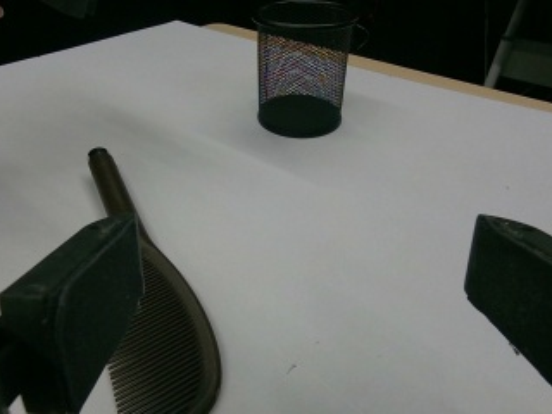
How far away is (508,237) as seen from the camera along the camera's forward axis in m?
0.080

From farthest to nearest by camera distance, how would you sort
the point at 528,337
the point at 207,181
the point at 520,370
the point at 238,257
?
1. the point at 207,181
2. the point at 238,257
3. the point at 520,370
4. the point at 528,337

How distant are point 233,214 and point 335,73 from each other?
15.4 centimetres

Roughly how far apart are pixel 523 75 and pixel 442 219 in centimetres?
156.0

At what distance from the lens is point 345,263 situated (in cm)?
23.2

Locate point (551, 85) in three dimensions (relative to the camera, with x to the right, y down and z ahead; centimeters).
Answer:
(103.9, -46.0, 142.3)

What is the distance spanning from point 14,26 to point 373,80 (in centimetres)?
114.7

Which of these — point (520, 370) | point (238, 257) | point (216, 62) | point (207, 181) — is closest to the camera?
point (520, 370)

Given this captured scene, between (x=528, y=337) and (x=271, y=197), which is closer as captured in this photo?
(x=528, y=337)

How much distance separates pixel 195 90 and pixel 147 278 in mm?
276

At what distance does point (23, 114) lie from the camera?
1.232ft

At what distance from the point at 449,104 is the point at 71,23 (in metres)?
1.281

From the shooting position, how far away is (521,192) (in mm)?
287

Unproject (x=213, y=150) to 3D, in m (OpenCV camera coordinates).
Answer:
(-0.055, -0.049, 0.329)

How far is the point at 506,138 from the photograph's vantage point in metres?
0.348

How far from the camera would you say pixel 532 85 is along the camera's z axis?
1.569 meters

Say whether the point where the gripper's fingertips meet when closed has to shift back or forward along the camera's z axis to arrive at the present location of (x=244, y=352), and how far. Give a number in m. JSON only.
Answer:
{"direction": "forward", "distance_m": 0.074}

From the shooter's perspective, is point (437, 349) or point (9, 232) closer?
point (437, 349)

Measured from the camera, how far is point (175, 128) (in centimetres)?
35.8

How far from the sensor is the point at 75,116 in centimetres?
37.3

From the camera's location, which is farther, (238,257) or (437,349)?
(238,257)

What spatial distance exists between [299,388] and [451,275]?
0.116 metres

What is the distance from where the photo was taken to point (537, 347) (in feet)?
0.238

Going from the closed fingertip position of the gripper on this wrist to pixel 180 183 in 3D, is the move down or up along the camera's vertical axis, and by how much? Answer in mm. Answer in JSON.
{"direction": "up", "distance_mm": 24}

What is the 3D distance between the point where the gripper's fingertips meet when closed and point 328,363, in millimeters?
101

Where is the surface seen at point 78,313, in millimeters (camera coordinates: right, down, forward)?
(-34, 18, 63)

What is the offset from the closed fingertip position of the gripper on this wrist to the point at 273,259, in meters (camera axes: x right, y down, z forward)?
(-0.009, 0.026, 0.121)
